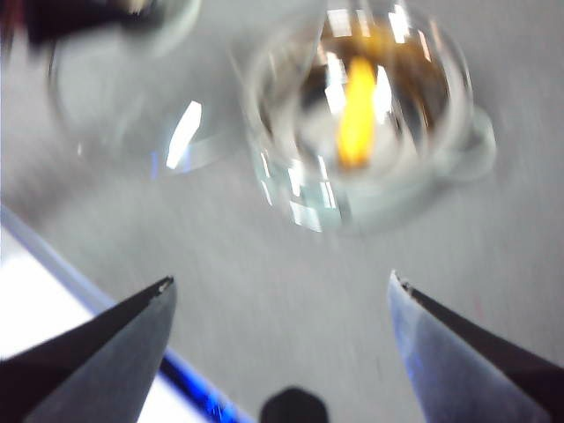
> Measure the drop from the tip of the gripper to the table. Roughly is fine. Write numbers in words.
thirty-four centimetres
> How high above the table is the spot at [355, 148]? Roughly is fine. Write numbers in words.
three centimetres
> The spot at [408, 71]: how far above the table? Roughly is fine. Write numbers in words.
nine centimetres
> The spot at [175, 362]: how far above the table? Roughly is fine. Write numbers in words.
zero centimetres
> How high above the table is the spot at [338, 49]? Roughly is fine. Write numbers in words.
nine centimetres
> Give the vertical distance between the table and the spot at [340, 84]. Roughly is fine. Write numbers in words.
four centimetres
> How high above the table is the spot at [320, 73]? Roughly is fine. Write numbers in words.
six centimetres
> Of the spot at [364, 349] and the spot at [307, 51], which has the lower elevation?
the spot at [364, 349]
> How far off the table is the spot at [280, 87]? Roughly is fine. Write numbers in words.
eight centimetres
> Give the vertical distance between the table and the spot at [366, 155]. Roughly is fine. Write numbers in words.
three centimetres
